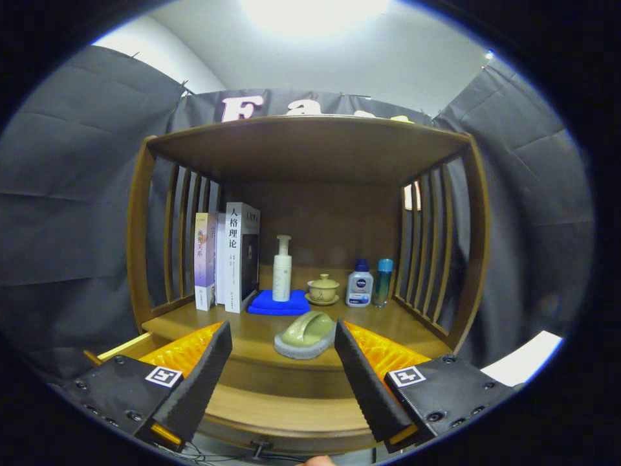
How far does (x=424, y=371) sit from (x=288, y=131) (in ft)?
1.145

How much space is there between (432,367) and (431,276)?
1.194 ft

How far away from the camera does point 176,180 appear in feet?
1.242

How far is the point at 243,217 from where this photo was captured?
42.7 centimetres

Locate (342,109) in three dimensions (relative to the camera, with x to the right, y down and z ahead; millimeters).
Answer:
(246, -972, 1218)

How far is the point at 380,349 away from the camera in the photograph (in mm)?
99

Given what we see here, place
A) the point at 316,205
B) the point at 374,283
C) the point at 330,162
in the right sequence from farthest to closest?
1. the point at 316,205
2. the point at 374,283
3. the point at 330,162

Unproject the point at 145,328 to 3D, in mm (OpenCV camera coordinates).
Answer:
(-287, 193, 251)

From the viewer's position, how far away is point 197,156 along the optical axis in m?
0.365

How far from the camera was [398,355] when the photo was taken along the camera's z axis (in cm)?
9.0

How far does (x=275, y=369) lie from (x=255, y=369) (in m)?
0.031

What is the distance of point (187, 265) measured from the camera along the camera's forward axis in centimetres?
43.3

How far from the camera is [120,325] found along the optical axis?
558 millimetres

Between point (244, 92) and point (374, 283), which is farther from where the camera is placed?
point (244, 92)

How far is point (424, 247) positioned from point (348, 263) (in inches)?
9.12

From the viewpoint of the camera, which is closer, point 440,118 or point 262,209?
point 262,209

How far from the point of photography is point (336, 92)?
1.237 meters

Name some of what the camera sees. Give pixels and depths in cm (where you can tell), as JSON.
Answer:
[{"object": "pulled-open drawer", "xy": [283, 404]}, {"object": "countertop", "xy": [257, 331], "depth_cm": 33.4}, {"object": "white pump bottle", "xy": [281, 268], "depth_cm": 48.7}]
